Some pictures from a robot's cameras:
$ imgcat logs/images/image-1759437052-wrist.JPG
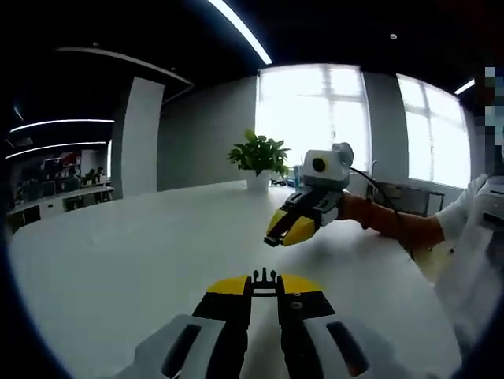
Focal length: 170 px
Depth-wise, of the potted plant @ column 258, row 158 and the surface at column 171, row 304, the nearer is the surface at column 171, row 304.
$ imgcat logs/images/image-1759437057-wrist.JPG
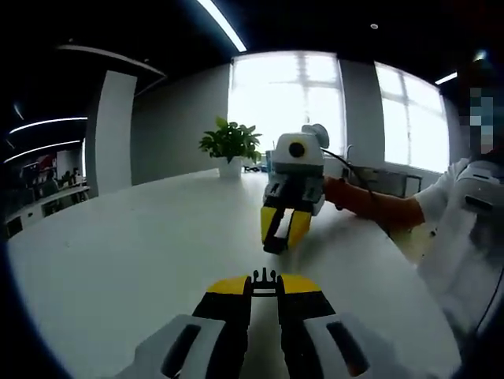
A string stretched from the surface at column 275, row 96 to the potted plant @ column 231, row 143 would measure one hundred seventy-four centimetres.
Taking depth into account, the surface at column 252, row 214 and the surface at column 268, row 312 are twenty-six centimetres apart.
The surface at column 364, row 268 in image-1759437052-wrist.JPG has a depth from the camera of nineteen centimetres.
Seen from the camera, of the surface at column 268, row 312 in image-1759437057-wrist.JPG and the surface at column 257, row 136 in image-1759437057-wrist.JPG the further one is the surface at column 257, row 136 in image-1759437057-wrist.JPG.
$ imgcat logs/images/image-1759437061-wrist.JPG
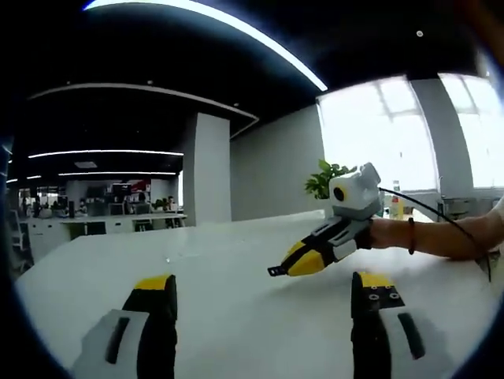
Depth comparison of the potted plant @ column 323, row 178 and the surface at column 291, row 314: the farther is the potted plant @ column 323, row 178.
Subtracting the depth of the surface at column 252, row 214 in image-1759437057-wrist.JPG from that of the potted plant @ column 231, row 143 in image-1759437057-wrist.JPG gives fifty centimetres.
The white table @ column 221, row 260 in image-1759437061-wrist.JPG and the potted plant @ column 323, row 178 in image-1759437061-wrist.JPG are seventy-nine centimetres apart.
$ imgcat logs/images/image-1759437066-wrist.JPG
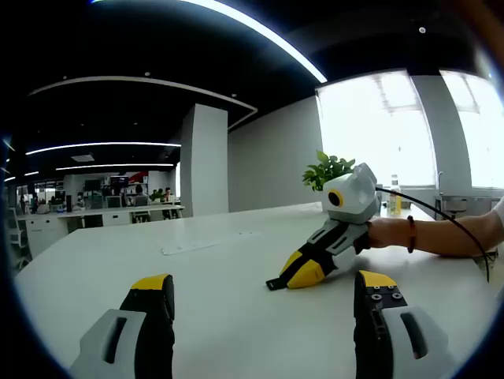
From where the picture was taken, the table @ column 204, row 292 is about nineteen centimetres away.
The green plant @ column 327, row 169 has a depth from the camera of ninety centimetres.
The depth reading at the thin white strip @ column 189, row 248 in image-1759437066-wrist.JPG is thirty-seven centimetres.
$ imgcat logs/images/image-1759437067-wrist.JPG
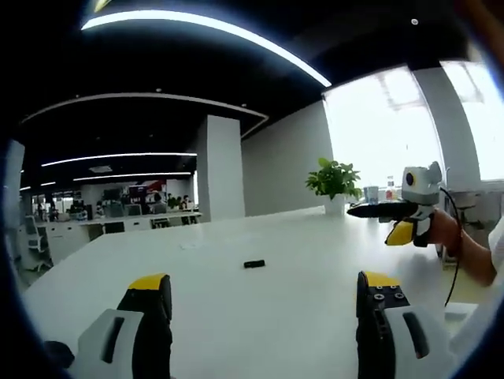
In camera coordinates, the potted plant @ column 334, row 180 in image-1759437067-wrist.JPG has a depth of ninety-two centimetres.
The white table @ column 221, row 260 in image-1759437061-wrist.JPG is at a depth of thirty-five centimetres.
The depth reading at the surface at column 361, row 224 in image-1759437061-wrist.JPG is twenty-one centimetres.
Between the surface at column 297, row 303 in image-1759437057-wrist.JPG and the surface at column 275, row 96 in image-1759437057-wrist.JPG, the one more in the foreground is the surface at column 297, row 303 in image-1759437057-wrist.JPG.
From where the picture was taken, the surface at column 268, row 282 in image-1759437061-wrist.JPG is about twenty-four centimetres away.
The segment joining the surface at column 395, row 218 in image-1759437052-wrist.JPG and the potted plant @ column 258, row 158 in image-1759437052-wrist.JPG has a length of seventy-four centimetres.
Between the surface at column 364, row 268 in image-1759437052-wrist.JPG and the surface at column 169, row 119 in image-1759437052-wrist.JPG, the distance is four hundred three centimetres.
